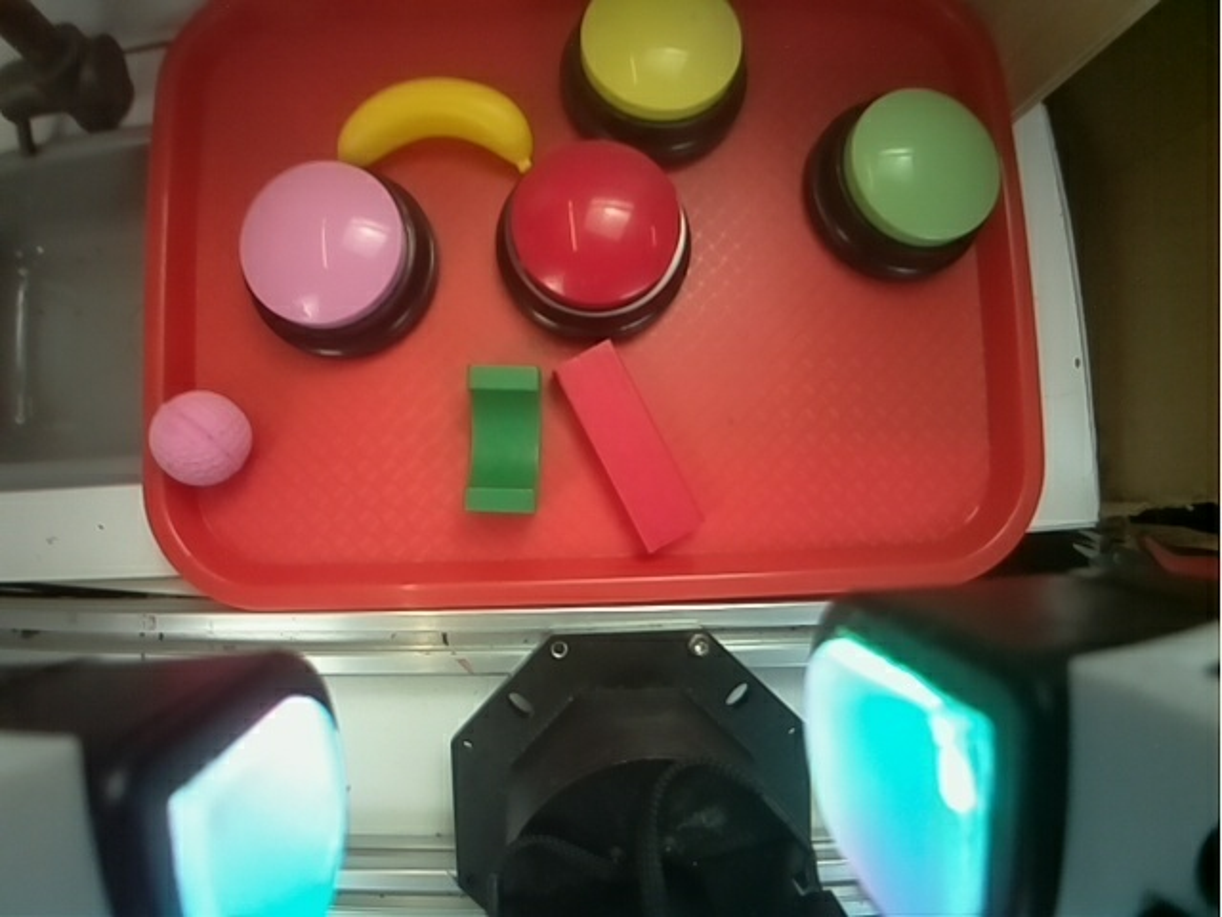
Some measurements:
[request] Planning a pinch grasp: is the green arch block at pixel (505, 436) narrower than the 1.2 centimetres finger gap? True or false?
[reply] false
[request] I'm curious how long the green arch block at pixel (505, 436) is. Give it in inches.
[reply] 2.4
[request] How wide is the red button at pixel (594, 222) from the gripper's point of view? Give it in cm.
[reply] 7.5
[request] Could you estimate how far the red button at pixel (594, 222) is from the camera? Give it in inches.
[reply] 10.0
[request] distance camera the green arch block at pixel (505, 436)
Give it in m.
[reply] 0.271
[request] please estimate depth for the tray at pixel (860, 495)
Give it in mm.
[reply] 290
